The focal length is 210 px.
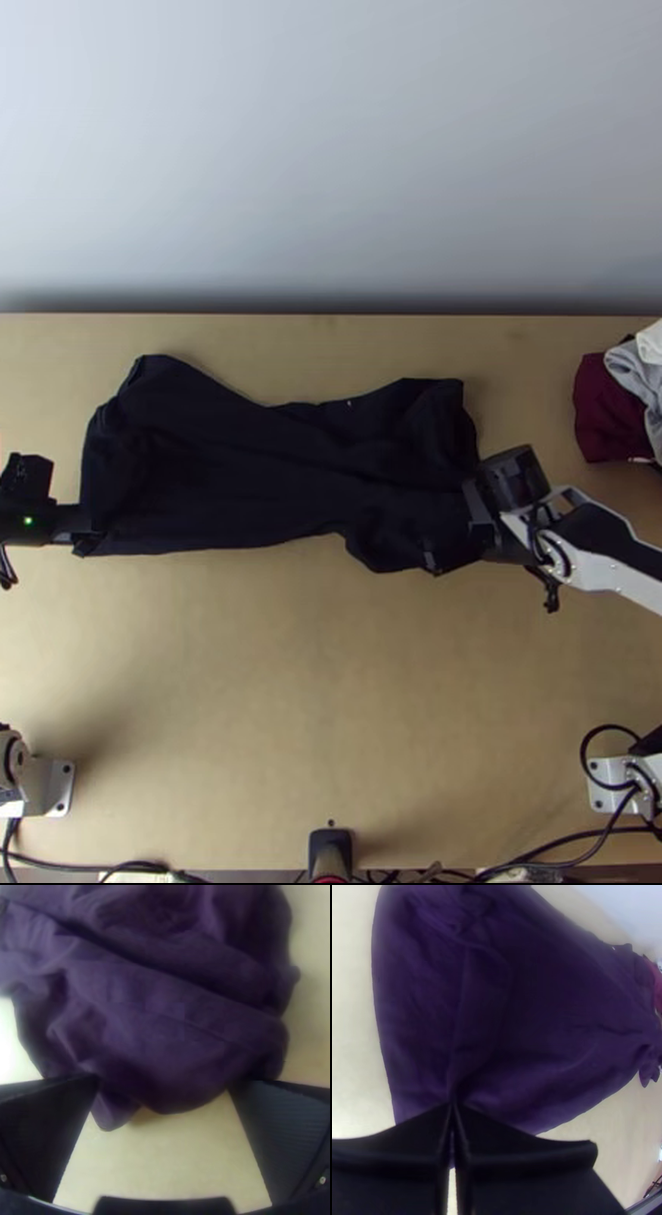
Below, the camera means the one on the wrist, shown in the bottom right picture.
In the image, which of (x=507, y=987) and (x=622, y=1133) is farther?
(x=622, y=1133)

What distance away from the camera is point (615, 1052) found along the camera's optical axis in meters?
0.221

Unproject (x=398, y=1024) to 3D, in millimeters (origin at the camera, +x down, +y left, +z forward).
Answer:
(-15, 57, 113)

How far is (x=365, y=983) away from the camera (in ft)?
0.350

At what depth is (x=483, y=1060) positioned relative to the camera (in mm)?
140

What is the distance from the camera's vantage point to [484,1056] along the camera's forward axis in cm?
14.0

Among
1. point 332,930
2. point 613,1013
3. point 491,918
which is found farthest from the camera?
point 613,1013

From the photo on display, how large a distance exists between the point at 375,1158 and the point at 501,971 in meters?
0.153

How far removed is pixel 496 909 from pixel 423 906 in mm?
69

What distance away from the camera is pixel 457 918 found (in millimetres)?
136

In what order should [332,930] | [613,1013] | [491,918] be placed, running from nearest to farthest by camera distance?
[332,930], [491,918], [613,1013]

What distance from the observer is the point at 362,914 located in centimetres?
10.9

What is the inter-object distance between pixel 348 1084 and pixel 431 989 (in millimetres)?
78

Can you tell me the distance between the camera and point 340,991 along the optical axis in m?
0.097

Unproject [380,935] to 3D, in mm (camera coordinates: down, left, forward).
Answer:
(-78, 73, 110)

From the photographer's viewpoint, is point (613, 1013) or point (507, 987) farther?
point (613, 1013)

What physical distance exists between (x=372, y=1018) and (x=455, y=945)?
79 mm

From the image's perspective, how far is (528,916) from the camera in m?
0.179

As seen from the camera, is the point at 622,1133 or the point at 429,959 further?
the point at 622,1133

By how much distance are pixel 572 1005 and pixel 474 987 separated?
10.4 centimetres

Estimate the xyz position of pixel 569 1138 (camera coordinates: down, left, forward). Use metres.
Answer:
(0.083, -0.073, 0.183)

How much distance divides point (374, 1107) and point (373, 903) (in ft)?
0.501

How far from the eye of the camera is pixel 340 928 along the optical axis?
0.325 ft
